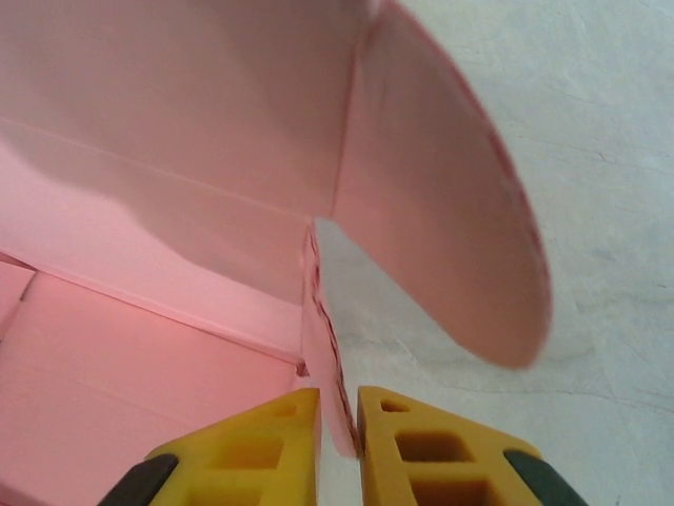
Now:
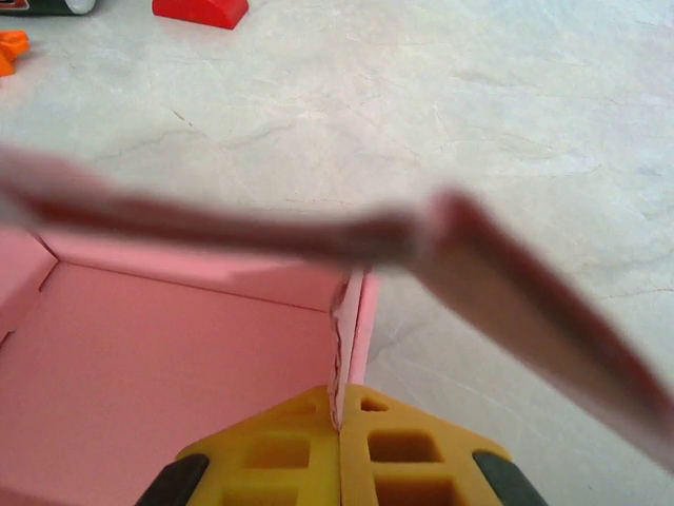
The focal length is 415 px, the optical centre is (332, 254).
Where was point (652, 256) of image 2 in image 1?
[566, 354]
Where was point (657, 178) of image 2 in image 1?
[609, 264]
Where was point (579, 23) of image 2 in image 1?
[608, 34]
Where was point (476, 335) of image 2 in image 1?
hidden
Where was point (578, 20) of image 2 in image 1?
[609, 29]
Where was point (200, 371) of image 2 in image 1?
[119, 408]
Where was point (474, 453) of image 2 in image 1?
on the gripper
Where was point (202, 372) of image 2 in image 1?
[121, 410]
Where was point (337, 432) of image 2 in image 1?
on the gripper
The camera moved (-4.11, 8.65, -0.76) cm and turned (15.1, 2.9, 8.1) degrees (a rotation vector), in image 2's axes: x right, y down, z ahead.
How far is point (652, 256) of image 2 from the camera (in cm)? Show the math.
Match in image 1: (566, 354)
Lens distortion: small
Without the rotation = (566, 354) rotated by (-15.1, -2.9, -8.1) degrees = (580, 439)
Disparity in y = 439 − 256 = 183 px
Pixels from centre = 439 − 254 = 185 px
Depth = (focal length × move down − pixels from centre × move ahead) ÷ disparity = (415 × 8.65 − 185 × (-0.76)) ÷ 183 = (3589.75 − (-140.6)) ÷ 183 = 3730.35 ÷ 183 = 20.4 cm
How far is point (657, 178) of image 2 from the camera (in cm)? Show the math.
Match in image 1: (609, 264)
Lens distortion: small
Without the rotation = (609, 264) rotated by (-15.1, -2.9, -8.1) degrees = (593, 336)
Disparity in y = 336 − 178 = 158 px
Pixels from centre = 336 − 254 = 82 px
Depth = (focal length × move down − pixels from centre × move ahead) ÷ disparity = (415 × 8.65 − 82 × (-0.76)) ÷ 158 = (3589.75 − (-62.32)) ÷ 158 = 3652.07 ÷ 158 = 23.1 cm
